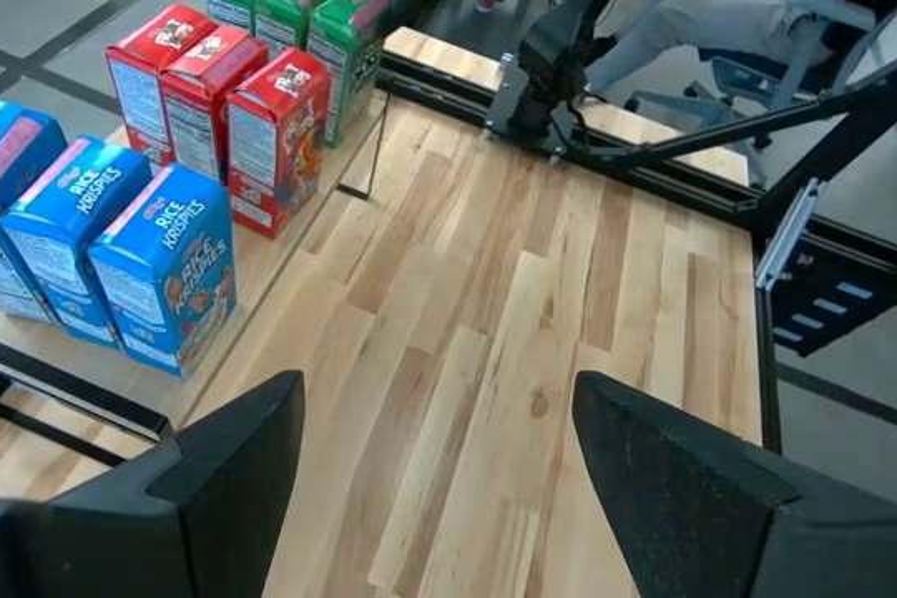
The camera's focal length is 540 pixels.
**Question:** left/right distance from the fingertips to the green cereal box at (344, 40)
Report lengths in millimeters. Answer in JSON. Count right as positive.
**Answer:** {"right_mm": -53}

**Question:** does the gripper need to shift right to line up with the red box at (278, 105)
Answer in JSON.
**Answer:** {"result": false}

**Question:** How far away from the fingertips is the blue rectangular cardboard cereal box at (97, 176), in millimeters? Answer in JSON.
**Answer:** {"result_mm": 263}

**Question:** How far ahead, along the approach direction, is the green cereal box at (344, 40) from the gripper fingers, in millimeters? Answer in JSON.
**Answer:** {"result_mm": 369}

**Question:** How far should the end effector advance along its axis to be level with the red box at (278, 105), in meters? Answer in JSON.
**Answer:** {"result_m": 0.272}

